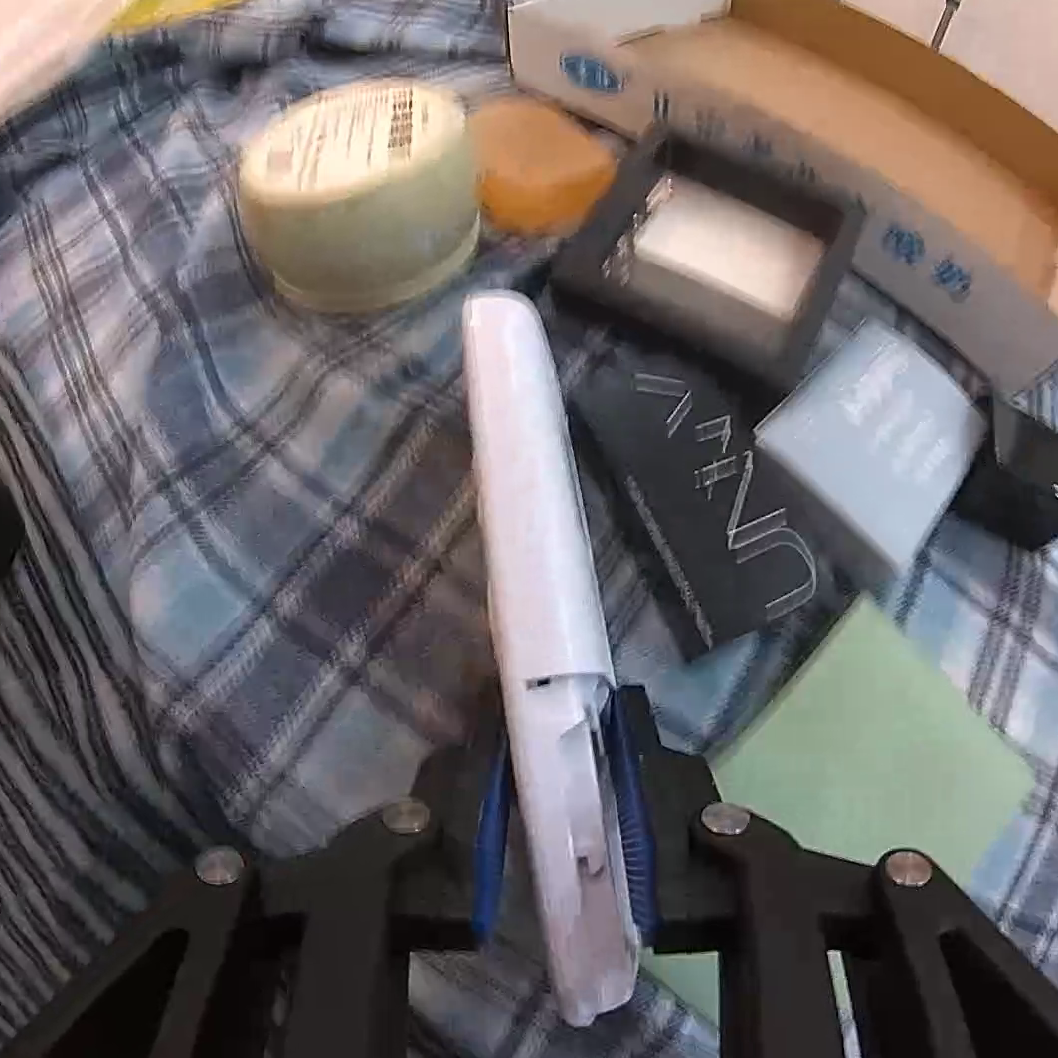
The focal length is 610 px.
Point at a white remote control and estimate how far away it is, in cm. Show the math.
Location: (534, 497)
Endpoints: (497, 665), (608, 647)
Size in pixels = √((608 - 497)² + (665 - 647)²) = 112 px
Real size ≈ 1.9 cm
Distance = focal length × real size / size in pixels = 610 × 1.9 / 112 = 10.3 cm
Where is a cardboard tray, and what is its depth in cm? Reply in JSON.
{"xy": [837, 159], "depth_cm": 14.4}
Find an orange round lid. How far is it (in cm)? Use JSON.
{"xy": [544, 164], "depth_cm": 16.3}
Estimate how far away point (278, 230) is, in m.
0.131
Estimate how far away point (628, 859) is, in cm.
7.6
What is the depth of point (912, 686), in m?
0.127
